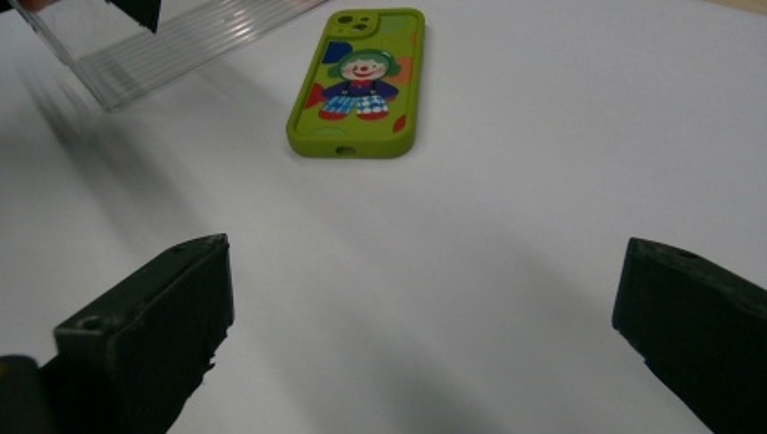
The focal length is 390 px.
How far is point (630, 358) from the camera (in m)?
0.148
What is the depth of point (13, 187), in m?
0.246
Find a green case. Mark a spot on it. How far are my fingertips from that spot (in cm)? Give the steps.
Where the fingertips would meet: pixel (414, 240), depth ≈ 11.2 cm
Green case: pixel (353, 114), depth ≈ 23.4 cm
Forward = object depth - fingertip depth = 23.4 - 11.2 = 12.2 cm
Right of the fingertips ≈ -2.7 cm
Down from the fingertips ≈ -6.7 cm
Straight-line distance = √(forward² + right² + down²) = √(12.2² + (-2.7)² + (-6.7)²) = 14.2 cm
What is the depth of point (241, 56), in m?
0.308
